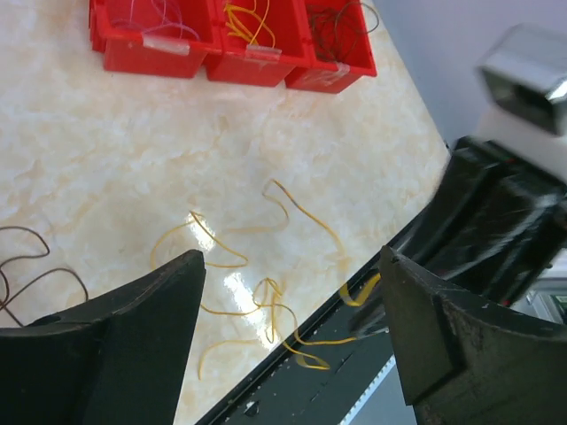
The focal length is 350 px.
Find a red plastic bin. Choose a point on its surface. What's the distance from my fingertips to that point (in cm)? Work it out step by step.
Where the fingertips would meet: at (290, 257), depth ≈ 14.9 cm
Red plastic bin: at (166, 50), depth ≈ 34.4 cm
Ahead = object depth - fingertip depth = 34.4 - 14.9 = 19.5 cm
Right of the fingertips ≈ -12.3 cm
Down from the fingertips ≈ -18.1 cm
Straight-line distance = √(ahead² + right² + down²) = √(19.5² + (-12.3)² + (-18.1)²) = 29.3 cm
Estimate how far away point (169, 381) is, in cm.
10.8
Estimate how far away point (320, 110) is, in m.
0.539
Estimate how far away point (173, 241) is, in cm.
38.7
